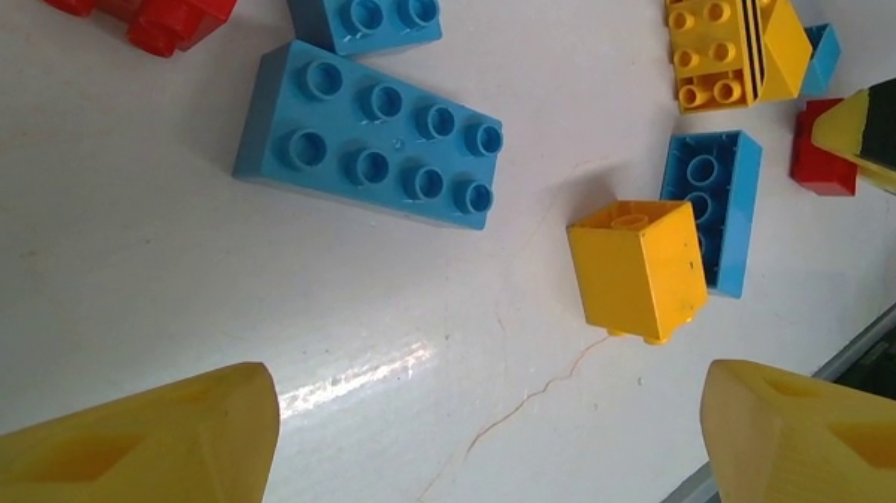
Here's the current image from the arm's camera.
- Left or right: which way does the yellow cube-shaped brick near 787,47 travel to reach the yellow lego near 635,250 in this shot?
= left
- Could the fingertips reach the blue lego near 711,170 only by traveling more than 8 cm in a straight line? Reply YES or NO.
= YES.
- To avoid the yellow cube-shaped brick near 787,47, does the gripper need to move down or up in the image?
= down
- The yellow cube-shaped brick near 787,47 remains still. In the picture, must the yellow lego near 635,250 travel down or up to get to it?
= up
